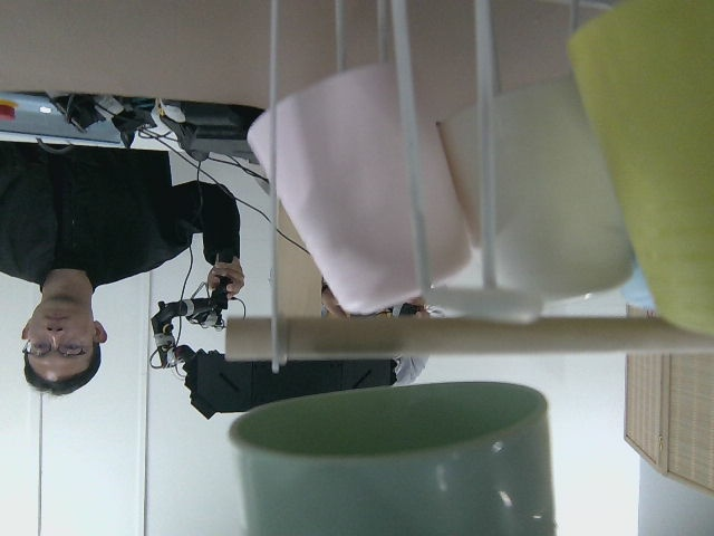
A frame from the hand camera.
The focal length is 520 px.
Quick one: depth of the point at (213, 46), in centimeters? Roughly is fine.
I'd estimate 43 centimeters.

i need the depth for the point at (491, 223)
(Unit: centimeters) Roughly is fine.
18 centimeters.

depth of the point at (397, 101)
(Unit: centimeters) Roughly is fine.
Close to 20 centimeters.

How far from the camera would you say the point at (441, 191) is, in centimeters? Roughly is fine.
20 centimeters.

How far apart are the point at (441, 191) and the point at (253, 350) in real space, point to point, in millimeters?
About 92 millimeters apart.

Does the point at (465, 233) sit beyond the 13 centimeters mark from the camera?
Yes.

